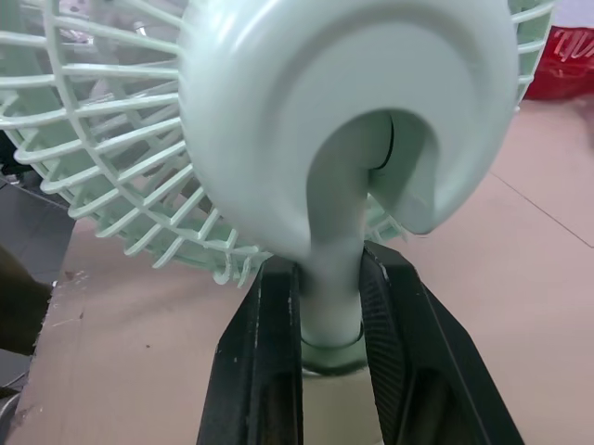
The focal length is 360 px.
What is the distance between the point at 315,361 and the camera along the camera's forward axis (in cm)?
10.0

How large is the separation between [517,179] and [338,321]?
29.8 cm

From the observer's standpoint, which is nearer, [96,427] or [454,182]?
[454,182]

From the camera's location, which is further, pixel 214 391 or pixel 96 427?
pixel 96 427

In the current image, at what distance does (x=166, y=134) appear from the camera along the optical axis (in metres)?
0.078

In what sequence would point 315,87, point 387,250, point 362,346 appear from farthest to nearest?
1. point 362,346
2. point 387,250
3. point 315,87

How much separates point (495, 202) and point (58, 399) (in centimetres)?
33.0

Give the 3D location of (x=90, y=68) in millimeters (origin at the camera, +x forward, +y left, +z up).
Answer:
(67, 38, 29)

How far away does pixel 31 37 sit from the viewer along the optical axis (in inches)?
2.59

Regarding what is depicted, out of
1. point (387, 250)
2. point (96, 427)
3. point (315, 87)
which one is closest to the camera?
point (315, 87)

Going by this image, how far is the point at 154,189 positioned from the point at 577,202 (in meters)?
0.328

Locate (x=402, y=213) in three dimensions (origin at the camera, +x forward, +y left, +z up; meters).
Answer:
(0.070, -0.020, 0.002)

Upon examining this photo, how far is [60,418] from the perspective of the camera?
0.625ft

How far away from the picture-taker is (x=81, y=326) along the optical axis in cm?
23.7

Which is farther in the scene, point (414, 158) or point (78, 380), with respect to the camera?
point (78, 380)

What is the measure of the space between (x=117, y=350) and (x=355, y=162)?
21.4 centimetres

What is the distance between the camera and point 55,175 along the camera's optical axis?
0.076m

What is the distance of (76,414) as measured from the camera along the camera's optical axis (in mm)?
191

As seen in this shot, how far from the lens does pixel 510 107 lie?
0.193ft

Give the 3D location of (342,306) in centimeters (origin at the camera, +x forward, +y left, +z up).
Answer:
(9.2, -1.1, -2.1)

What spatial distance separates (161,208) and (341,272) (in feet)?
0.145

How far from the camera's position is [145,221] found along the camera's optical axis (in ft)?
0.280

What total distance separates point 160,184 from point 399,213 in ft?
0.175
